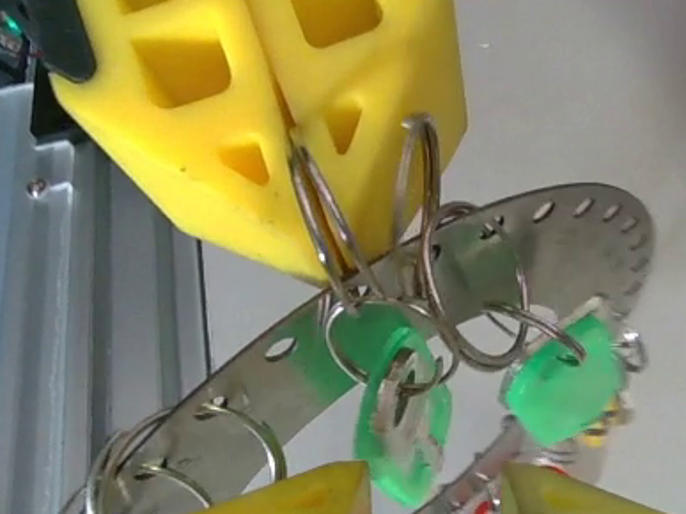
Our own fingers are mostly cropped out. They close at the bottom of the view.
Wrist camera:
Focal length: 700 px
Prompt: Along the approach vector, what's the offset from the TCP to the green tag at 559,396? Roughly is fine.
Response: 0.04m.

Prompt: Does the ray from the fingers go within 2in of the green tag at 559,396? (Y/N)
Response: Y.

